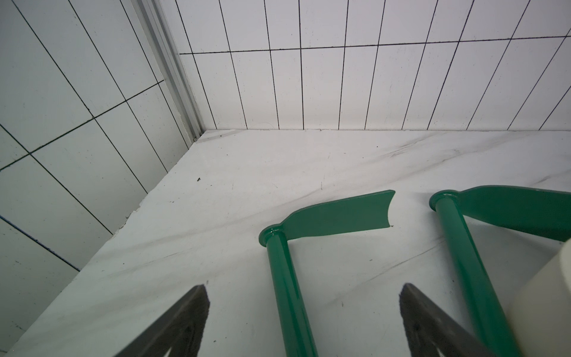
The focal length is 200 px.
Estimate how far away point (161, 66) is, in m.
0.374
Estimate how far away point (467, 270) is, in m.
0.173
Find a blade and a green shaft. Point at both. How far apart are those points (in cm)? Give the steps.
Blade: at (530, 205), depth ≈ 19.3 cm
Green shaft: at (296, 330), depth ≈ 14.5 cm
Offset in the image plane ≈ 24.1 cm
Depth offset = 19.3 − 14.5 = 4.8 cm
Total distance = √(offset in the image plane² + depth offset²) = √(24.1² + 4.8²) = 24.6 cm
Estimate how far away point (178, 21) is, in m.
0.351
